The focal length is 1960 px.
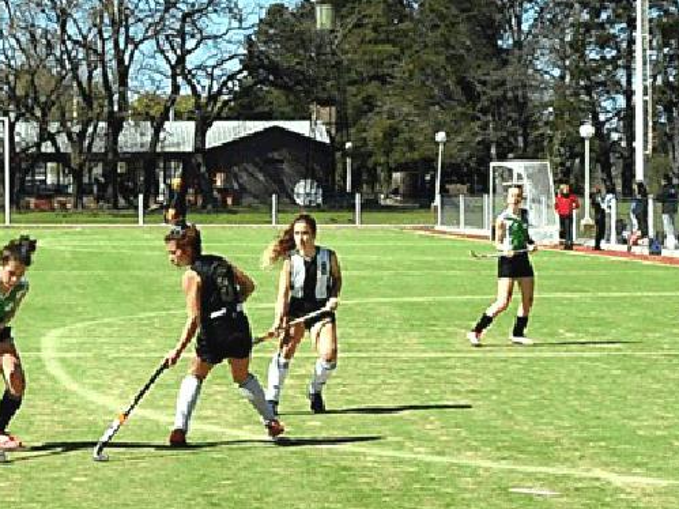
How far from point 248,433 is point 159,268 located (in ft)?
90.8

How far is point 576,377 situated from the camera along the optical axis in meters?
18.9

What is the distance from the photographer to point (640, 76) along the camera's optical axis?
5404 centimetres

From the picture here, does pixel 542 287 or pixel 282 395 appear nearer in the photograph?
pixel 282 395

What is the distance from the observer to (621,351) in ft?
71.1

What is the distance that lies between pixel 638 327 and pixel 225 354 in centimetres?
1270

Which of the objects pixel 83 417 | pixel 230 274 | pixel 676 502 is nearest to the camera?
pixel 676 502

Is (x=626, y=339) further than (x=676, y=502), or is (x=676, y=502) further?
(x=626, y=339)

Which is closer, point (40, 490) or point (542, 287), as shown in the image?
point (40, 490)

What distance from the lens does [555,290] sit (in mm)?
34016

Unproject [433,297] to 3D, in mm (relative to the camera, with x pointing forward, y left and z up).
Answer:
(31968, -1532, -699)

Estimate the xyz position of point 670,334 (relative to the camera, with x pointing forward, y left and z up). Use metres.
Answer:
(24.16, -4.09, -0.98)

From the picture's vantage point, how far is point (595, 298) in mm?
31553

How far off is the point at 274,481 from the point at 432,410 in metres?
4.12

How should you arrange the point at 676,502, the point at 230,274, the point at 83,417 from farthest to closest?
the point at 83,417, the point at 230,274, the point at 676,502

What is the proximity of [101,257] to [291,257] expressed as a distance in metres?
33.2

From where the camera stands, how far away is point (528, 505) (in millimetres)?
11263

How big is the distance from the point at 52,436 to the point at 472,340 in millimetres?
8859

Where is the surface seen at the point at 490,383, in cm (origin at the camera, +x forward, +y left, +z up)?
(1841, -142, -121)

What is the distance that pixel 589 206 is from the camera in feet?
224

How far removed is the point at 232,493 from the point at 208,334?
76.8 inches

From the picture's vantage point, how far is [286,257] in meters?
15.3

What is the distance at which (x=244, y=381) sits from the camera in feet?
45.1
